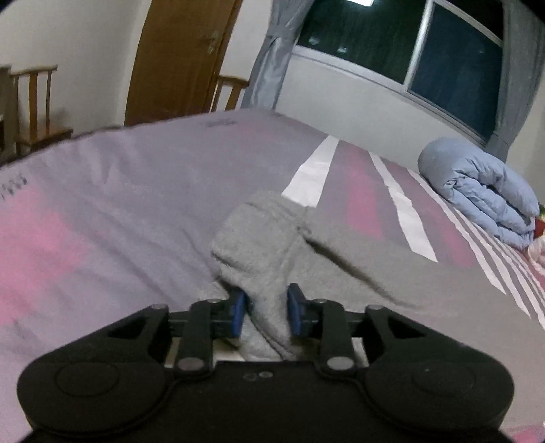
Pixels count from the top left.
> Which is farther out, the point at [113, 86] or the rolled light-blue duvet at [483, 194]?
[1] the point at [113, 86]
[2] the rolled light-blue duvet at [483, 194]
1
> Which is farther out, the door at [180, 57] or the point at [193, 136]?
[1] the point at [193, 136]
[2] the door at [180, 57]
2
> Which is farther out, the point at [395, 228] or the point at [315, 63]?
[1] the point at [315, 63]
[2] the point at [395, 228]
1
> Which is farther out, the point at [177, 110] or the point at [100, 305]?
[1] the point at [177, 110]
[2] the point at [100, 305]
1
> Is the point at [93, 271] at less than 20 cm from the camera?
[1] No
[2] Yes
2
> Estimate how far the rolled light-blue duvet at [483, 194] lies from the door at [180, 57] in the physical scene.
[1] 136.0 cm
[2] 93.2 cm
[3] 289.7 cm
[4] 198.5 cm
4
> Report the point-to-point distance between the point at [113, 86] and the point at [100, 305].
[1] 222.9 cm
[2] 373.4 cm
1
